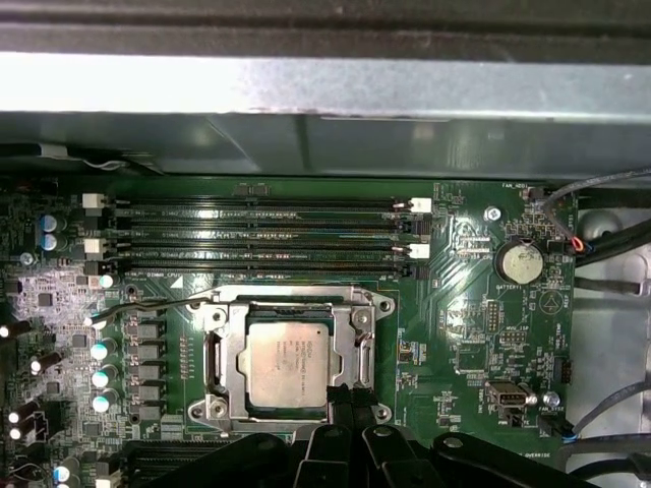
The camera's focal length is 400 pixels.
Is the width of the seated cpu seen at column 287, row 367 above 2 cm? yep
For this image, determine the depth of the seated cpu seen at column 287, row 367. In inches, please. around 7.6 in
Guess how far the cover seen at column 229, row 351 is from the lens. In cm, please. around 19.4 cm
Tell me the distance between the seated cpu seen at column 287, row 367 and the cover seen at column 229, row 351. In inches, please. around 1.1 in
